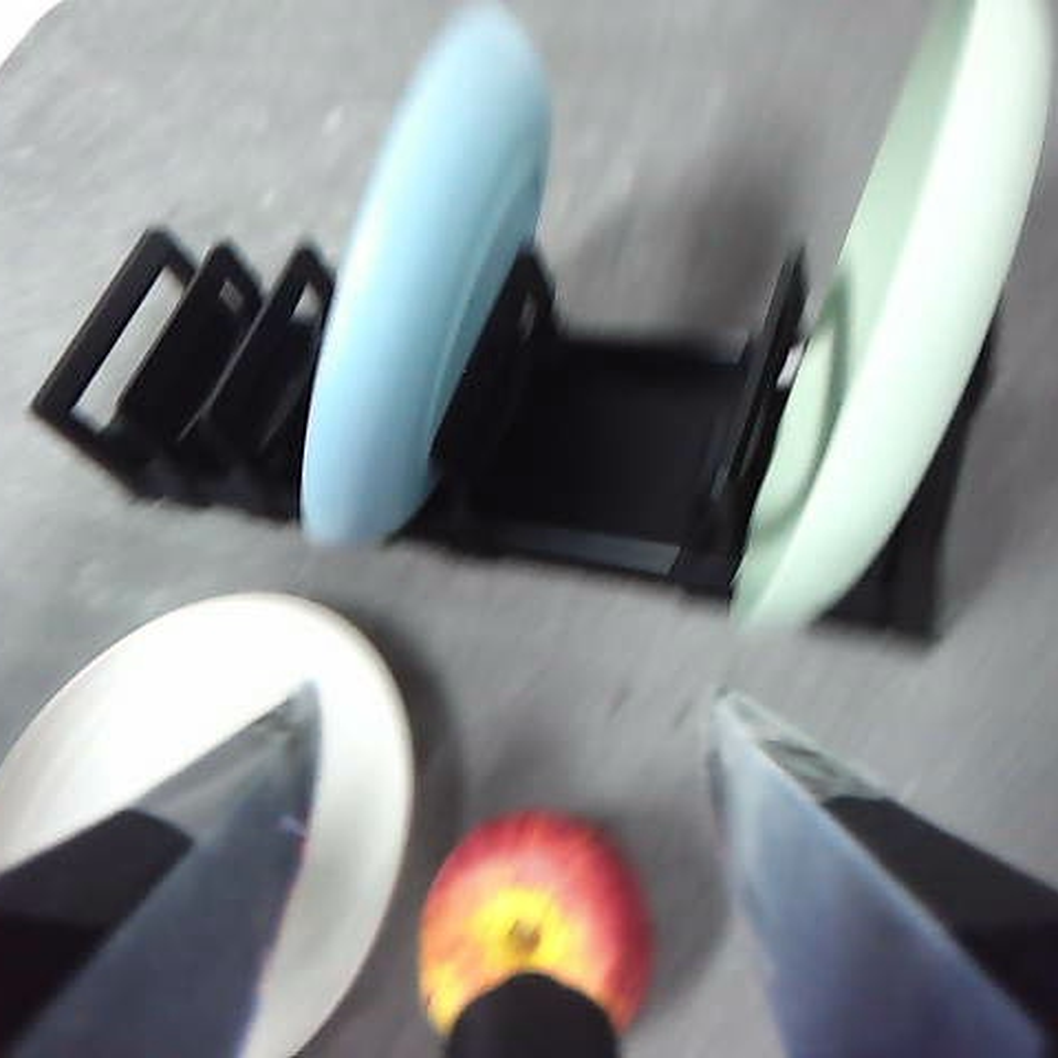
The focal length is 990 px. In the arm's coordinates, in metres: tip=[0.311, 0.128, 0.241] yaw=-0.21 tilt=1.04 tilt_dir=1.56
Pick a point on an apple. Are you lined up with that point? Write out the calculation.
Apple: at (534, 893)
Spot straight below the gripper: (738, 1032)
Gap right in the picture ~ -0.048 m
Gap up in the picture ~ 0.028 m
Picture right, in the arm's axes = (cos(yaw), sin(yaw)) = (cos(-0.21), sin(-0.21)) = (0.978, -0.208)
Picture up, in the arm's axes = (-sin(yaw), cos(yaw)) = (0.208, 0.978)
Move = gap right * picture right + gap up * picture up = -0.048 * (0.978, -0.208) + 0.028 * (0.208, 0.978) = (-0.041, 0.037) m
New position = tip + move = (0.311, 0.128) + (-0.041, 0.037) = (0.270, 0.165) m
Distance to move = sqrt((-0.041)**2 + 0.037**2) = 0.055 m
Lined up (within 0.02 m)? 0.055 >= 0.02, so no
